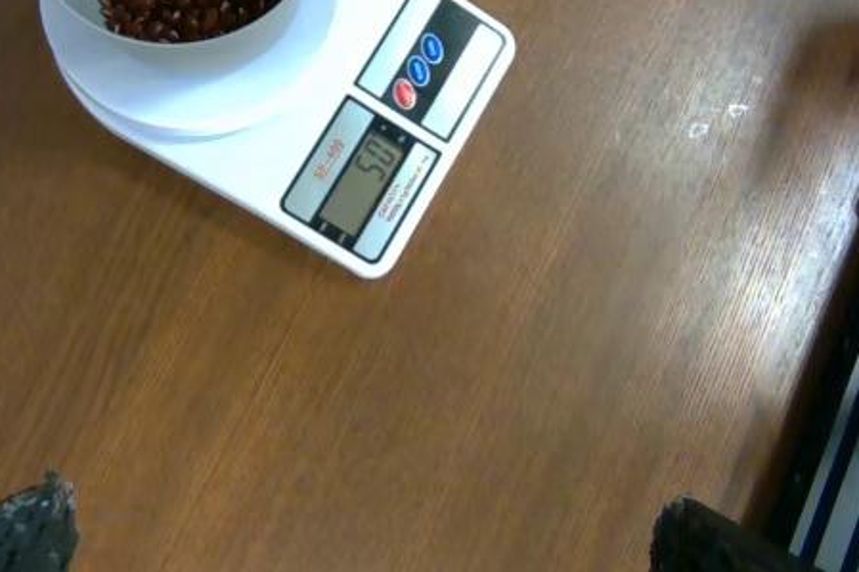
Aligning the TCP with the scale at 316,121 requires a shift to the left.
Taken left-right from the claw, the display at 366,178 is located 0.4 cm left.
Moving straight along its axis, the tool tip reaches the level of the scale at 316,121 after 24.3 cm.
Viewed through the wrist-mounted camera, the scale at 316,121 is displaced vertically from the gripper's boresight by 2.0 cm up.
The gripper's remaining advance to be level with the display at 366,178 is 23.2 cm.
